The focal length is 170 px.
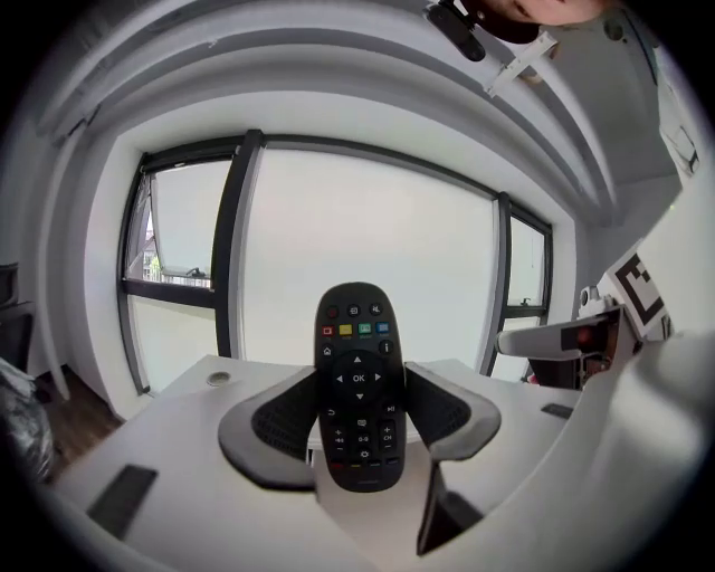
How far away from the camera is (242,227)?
70.2 cm

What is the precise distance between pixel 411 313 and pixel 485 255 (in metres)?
0.710

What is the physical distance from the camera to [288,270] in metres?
0.787

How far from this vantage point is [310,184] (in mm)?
779

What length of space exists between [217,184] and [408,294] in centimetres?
121.4

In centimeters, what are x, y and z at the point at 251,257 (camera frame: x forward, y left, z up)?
(74.5, 52.9, 13.5)

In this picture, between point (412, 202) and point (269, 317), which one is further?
point (412, 202)

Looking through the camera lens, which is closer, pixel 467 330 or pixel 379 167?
pixel 379 167

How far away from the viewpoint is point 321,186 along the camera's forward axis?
0.791 m

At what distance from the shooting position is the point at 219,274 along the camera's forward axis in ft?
2.063

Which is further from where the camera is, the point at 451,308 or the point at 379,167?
the point at 451,308

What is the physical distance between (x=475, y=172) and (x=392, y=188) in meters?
0.555

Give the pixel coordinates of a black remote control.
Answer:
[359,384]

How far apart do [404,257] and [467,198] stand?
2.206ft

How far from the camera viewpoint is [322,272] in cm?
81.9

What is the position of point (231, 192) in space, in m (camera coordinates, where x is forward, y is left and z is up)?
(0.616, 0.592, 0.429)

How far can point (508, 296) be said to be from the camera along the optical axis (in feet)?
3.464

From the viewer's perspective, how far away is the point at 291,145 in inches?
28.00
